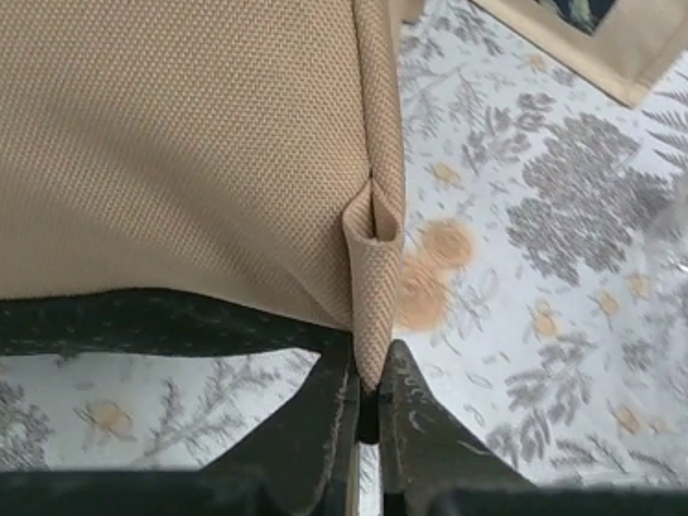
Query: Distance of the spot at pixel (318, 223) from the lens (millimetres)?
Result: 140
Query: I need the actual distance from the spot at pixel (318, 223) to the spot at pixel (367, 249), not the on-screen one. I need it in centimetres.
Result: 1.3
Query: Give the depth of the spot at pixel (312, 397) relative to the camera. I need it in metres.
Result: 0.110
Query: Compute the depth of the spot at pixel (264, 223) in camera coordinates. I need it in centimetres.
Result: 14.3
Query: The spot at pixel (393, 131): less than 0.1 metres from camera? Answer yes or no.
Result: No
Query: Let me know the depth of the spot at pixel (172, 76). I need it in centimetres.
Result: 13.4
